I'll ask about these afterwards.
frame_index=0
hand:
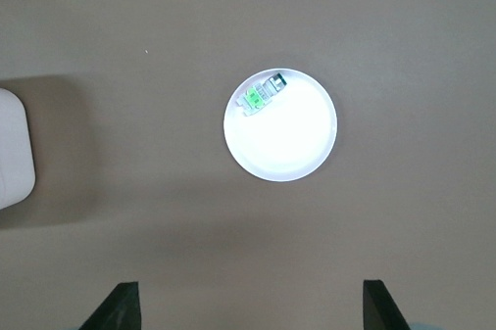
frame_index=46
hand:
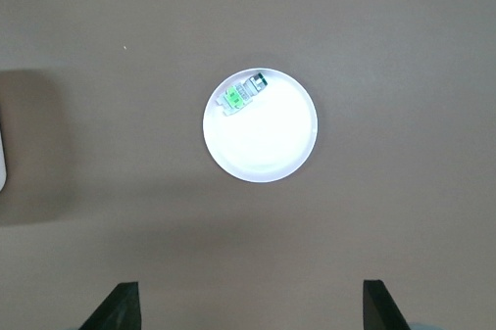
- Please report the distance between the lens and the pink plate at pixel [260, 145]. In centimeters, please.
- The photo places the pink plate at pixel [260, 145] at a depth of 62.4 centimetres.
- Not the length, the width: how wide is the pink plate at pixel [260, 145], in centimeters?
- Side to side, the width of the pink plate at pixel [260, 145] is about 18.6 centimetres.
